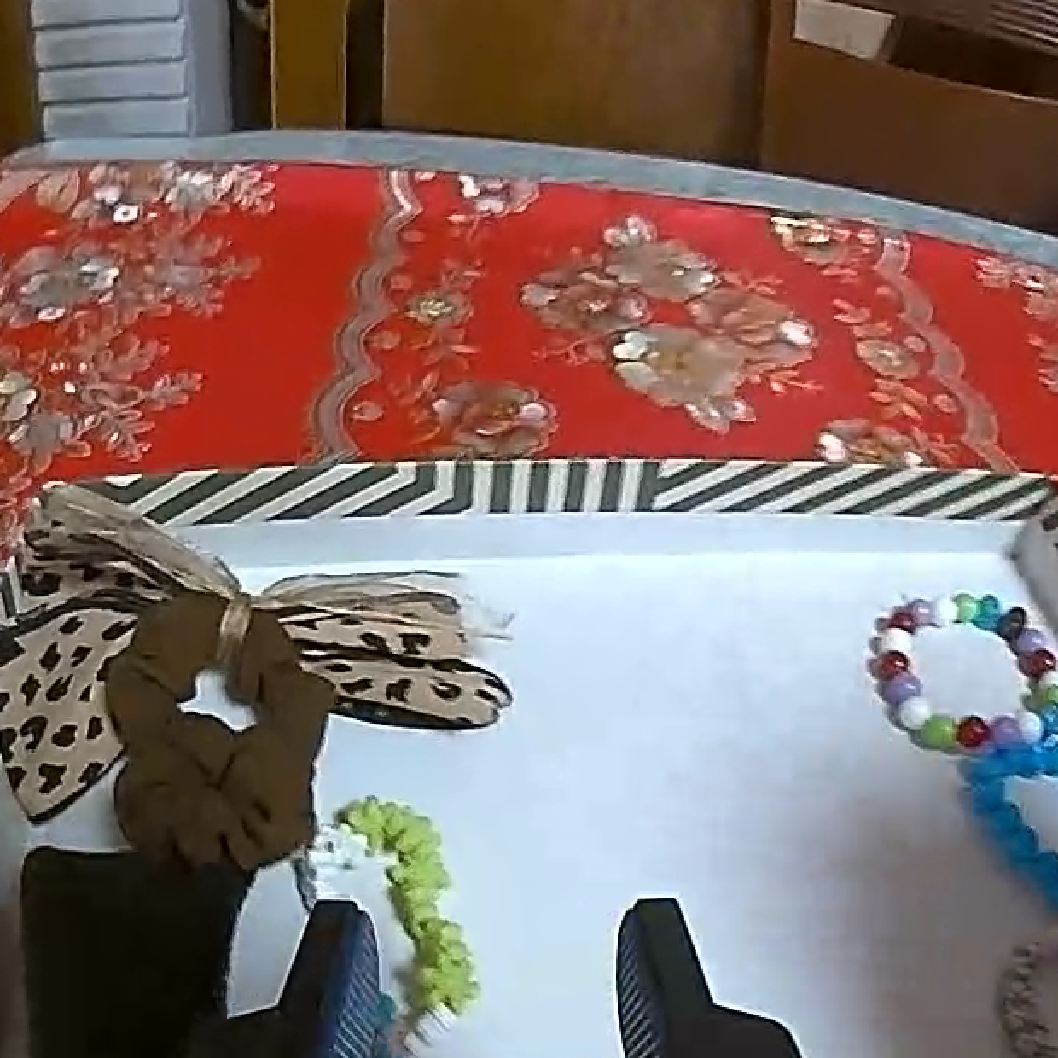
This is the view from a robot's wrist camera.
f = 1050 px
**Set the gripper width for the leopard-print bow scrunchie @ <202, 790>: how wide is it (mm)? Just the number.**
51

